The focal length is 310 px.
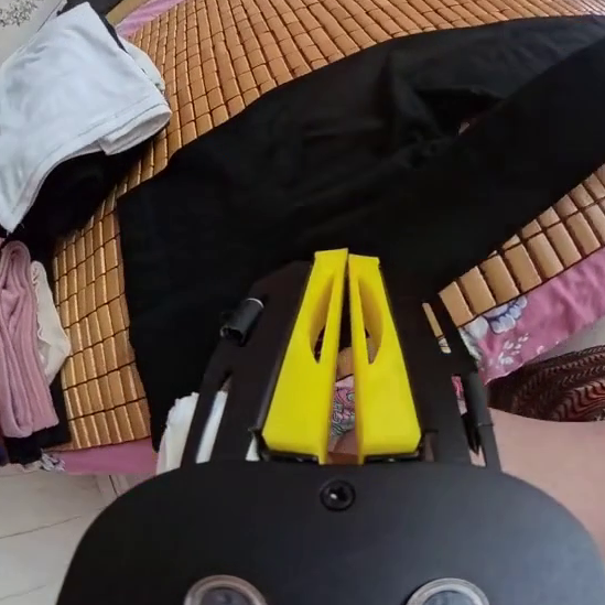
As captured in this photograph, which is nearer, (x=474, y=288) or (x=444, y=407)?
(x=444, y=407)

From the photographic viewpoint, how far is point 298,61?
1.143 feet

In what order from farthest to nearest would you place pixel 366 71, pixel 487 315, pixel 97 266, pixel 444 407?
pixel 97 266, pixel 366 71, pixel 487 315, pixel 444 407

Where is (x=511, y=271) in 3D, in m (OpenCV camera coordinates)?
(0.186, -0.022, 0.235)

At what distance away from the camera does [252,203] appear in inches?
12.25

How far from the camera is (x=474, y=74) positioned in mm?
262

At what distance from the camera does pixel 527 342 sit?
24.8 centimetres

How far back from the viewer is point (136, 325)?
0.334 m

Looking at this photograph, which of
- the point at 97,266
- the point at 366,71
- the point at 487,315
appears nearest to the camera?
the point at 487,315

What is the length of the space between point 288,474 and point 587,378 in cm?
58.5

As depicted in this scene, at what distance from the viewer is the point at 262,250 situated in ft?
0.978

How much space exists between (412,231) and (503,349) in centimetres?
14.1

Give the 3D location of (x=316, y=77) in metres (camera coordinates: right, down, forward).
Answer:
(0.010, -0.277, 0.321)

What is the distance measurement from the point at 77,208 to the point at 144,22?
0.625m

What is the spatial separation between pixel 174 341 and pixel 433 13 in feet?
1.880

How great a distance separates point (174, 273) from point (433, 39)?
17.36 inches

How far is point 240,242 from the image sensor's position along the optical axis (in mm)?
308

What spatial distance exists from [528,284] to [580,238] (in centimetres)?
7.7

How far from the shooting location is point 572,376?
0.417 meters

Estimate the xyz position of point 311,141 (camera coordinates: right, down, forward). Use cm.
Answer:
(0.6, -17.1, 30.4)

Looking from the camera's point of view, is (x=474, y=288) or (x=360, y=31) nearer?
(x=474, y=288)

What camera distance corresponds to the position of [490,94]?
25.0 centimetres
